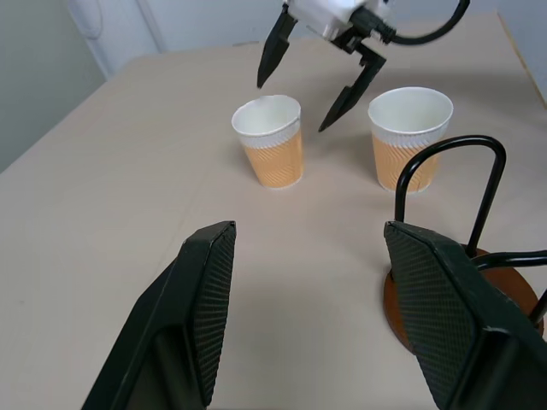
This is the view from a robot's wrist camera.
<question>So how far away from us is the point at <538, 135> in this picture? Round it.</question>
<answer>36cm</answer>
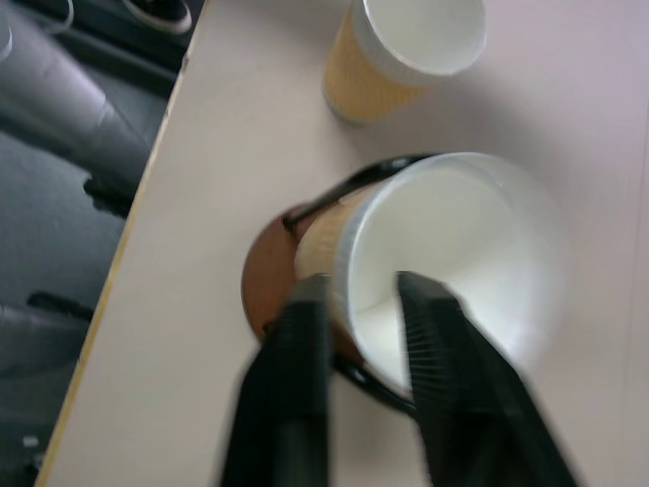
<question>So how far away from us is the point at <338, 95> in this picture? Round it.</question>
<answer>26cm</answer>
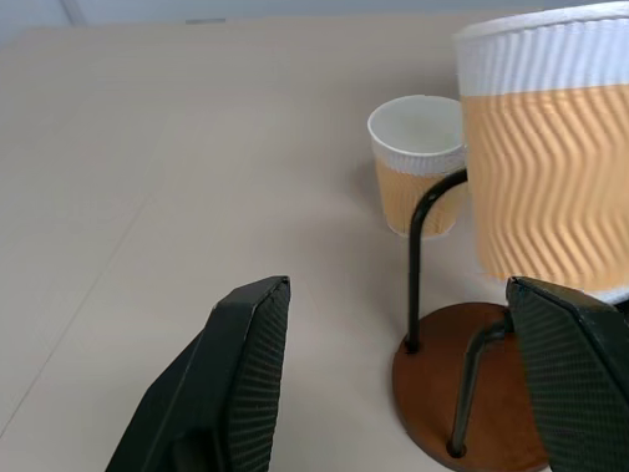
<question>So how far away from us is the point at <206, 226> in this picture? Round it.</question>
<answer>41cm</answer>
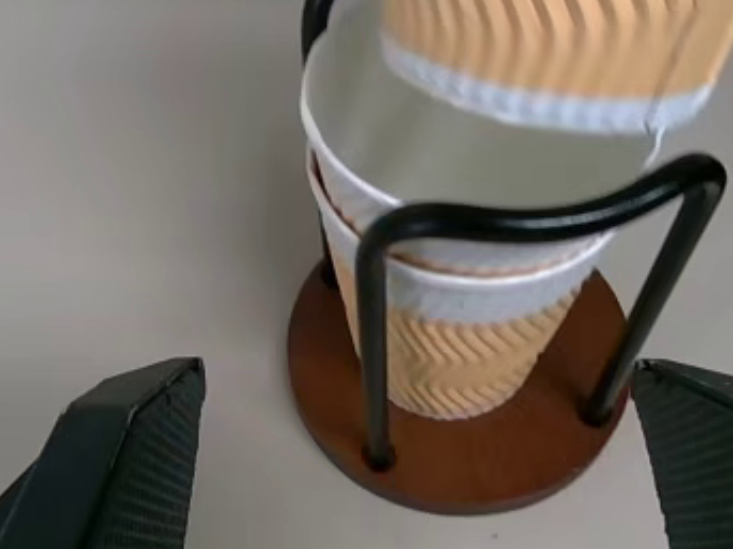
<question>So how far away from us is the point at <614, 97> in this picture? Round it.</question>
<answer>13cm</answer>
